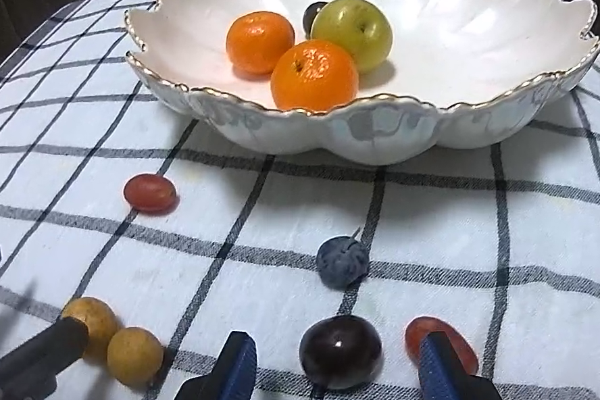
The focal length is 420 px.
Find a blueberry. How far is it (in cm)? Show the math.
Position in the image: (342, 261)
Endpoints: (317, 272), (369, 251)
Size in the image = √((369 - 317)² + (272 - 251)²) = 56 px
Physical size ≈ 2.2 cm
Distance from the camera = focal length · physical size / size in the image = 420 · 2.2 / 56 = 16.5 cm
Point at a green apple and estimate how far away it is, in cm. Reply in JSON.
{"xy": [354, 33], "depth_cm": 21.3}
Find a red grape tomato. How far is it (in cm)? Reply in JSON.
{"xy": [150, 194], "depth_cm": 18.9}
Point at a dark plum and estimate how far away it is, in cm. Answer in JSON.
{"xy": [340, 351], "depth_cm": 13.1}
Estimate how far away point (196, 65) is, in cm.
24.2
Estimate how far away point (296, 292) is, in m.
0.168
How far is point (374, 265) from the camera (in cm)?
17.5
